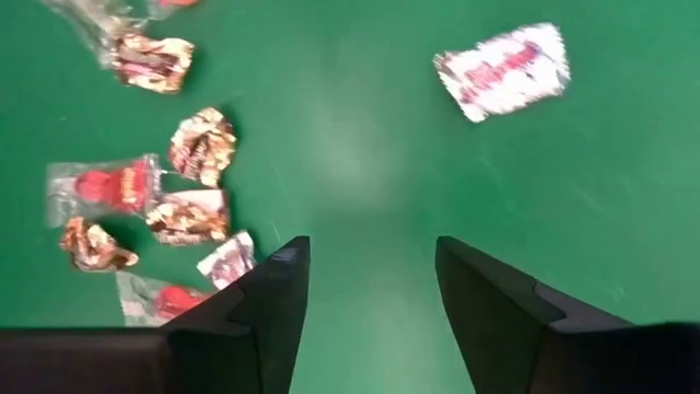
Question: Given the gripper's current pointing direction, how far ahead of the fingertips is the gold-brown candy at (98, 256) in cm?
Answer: Still 7.7 cm.

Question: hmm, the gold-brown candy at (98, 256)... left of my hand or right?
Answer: Left, that's it.

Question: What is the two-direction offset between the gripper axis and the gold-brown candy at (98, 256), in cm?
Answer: It's 15.0 cm left and 4.5 cm down.

